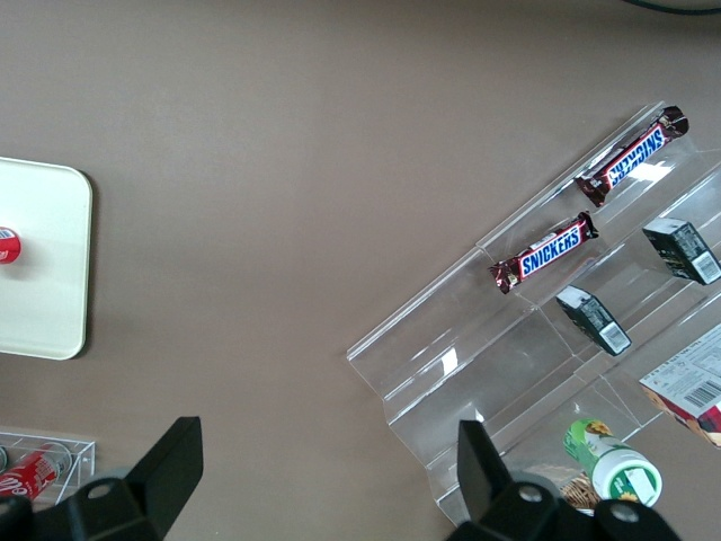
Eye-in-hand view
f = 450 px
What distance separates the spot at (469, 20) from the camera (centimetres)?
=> 54.5
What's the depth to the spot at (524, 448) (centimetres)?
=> 59.2
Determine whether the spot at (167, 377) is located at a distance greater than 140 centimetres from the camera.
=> no
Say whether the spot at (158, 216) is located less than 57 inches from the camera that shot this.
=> yes
